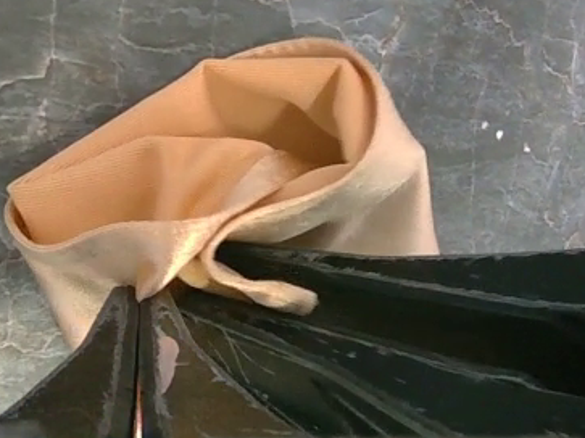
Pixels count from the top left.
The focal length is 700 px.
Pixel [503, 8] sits 202 mm from the camera.
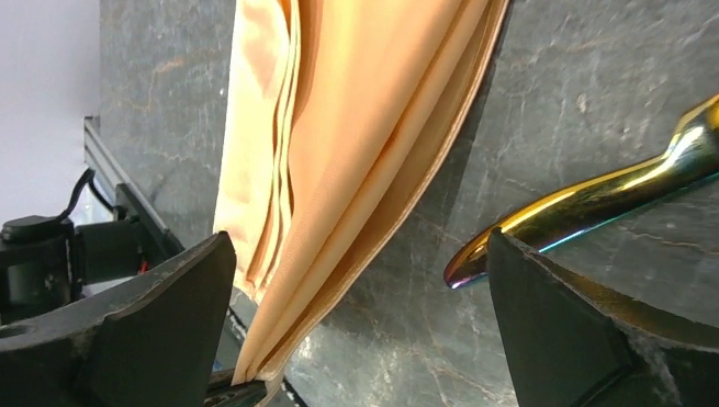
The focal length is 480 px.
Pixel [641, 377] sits 67 mm from the camera.
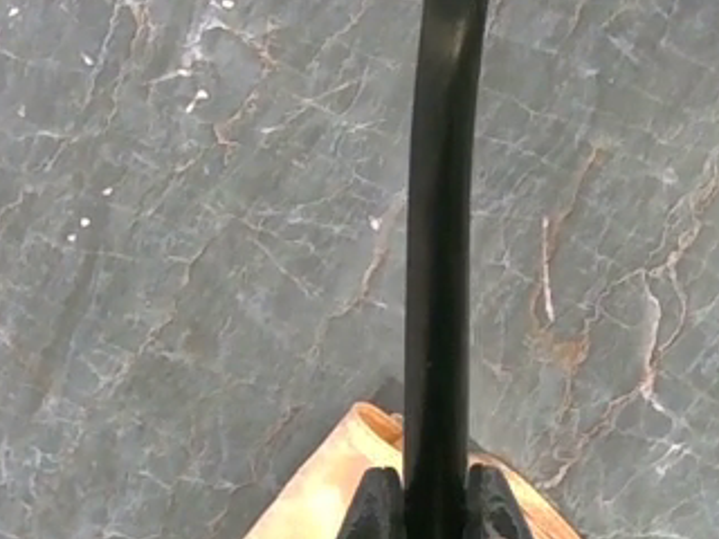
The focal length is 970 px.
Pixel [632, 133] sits 311 mm from the camera.
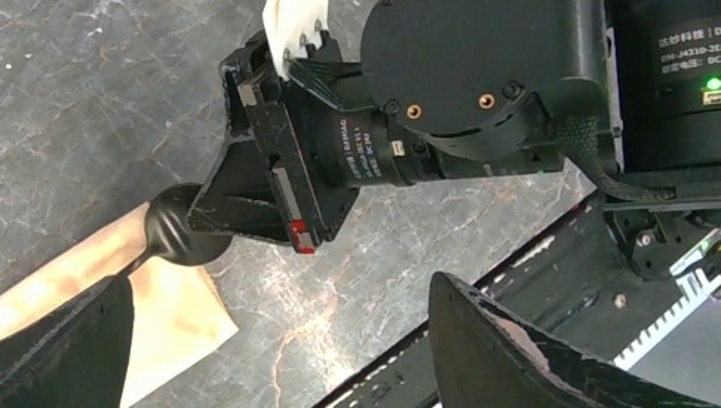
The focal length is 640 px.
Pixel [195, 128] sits 418 mm from the camera.
